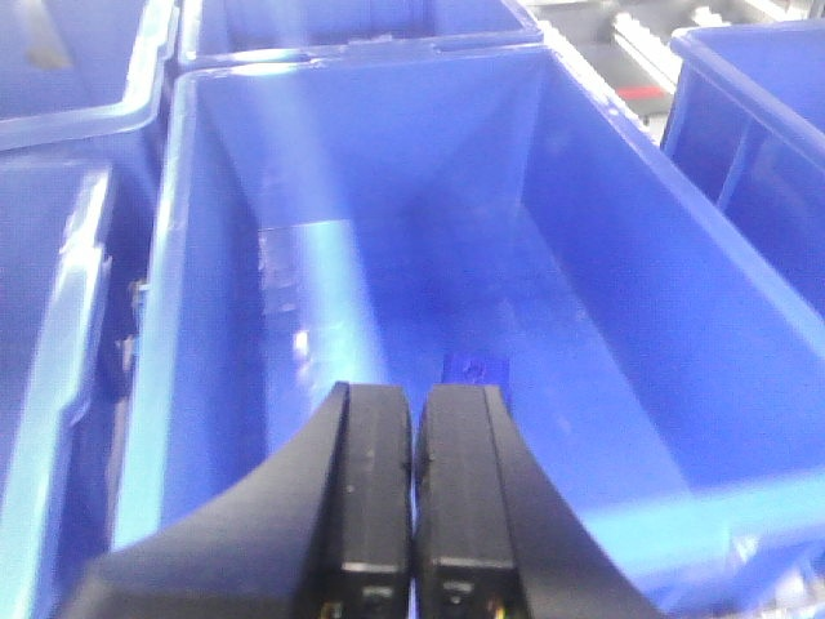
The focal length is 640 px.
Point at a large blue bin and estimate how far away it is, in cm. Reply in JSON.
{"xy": [253, 31], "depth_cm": 92.1}
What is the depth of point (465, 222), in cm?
66.4
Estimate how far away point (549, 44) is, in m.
0.597
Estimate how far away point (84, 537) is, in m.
0.336
